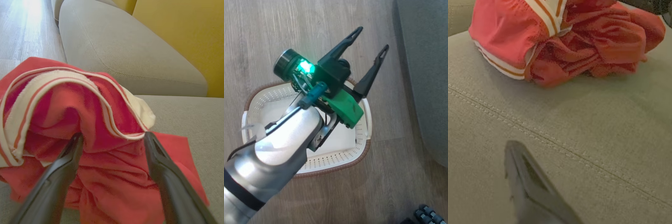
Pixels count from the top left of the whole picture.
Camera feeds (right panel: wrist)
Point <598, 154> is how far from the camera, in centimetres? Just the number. 33.6
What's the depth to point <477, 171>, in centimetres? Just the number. 35.6
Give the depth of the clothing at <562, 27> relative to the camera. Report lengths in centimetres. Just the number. 33.5
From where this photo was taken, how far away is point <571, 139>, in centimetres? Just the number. 34.1
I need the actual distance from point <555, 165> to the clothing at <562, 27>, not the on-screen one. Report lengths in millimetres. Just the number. 141
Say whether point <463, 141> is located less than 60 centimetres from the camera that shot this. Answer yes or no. yes
